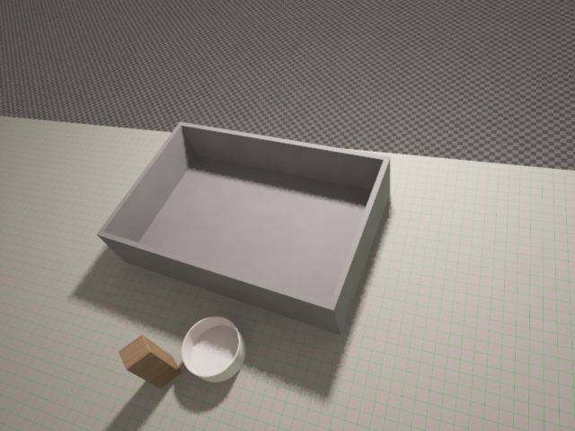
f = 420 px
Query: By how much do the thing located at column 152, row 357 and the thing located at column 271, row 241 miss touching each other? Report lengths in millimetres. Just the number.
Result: 115
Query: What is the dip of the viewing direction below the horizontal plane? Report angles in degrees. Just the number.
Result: 53
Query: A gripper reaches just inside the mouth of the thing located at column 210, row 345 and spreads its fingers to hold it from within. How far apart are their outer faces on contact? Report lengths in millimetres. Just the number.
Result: 83
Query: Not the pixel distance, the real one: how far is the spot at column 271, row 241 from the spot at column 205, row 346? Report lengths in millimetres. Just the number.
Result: 198
